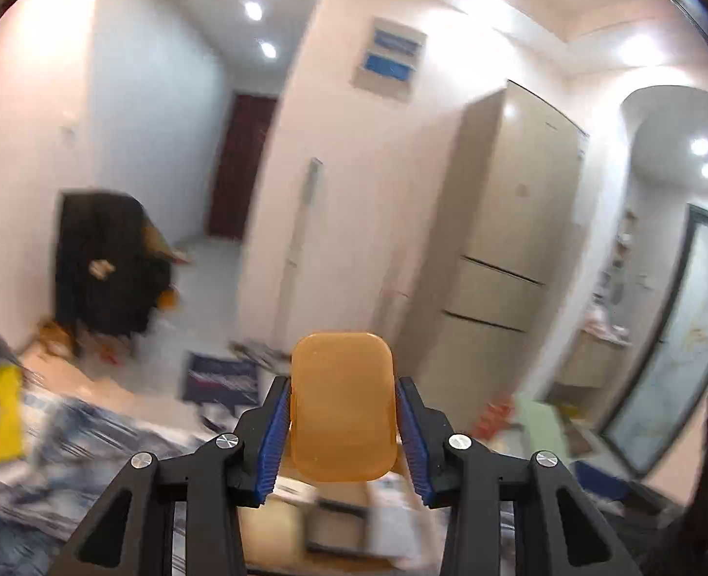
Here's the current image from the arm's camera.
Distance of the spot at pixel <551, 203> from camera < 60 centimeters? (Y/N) N
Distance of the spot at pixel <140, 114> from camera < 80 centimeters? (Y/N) N
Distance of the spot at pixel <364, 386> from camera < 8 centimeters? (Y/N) N
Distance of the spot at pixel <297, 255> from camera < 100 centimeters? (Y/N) N
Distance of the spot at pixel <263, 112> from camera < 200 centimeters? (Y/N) N
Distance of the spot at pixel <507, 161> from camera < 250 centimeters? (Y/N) Y
